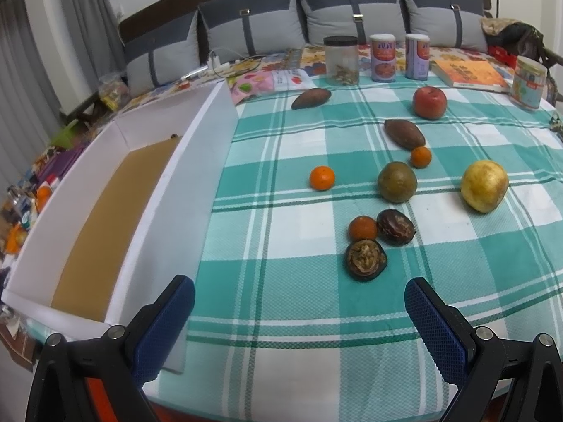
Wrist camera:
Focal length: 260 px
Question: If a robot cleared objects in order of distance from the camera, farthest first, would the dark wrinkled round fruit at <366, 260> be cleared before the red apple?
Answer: No

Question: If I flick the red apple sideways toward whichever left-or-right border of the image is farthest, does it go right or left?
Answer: Left

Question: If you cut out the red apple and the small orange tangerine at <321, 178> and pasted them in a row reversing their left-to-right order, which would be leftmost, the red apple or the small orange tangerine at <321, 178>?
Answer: The red apple

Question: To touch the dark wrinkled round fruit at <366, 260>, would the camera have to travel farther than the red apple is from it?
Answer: No

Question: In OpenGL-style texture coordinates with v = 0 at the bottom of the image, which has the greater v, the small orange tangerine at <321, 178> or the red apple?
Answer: The red apple

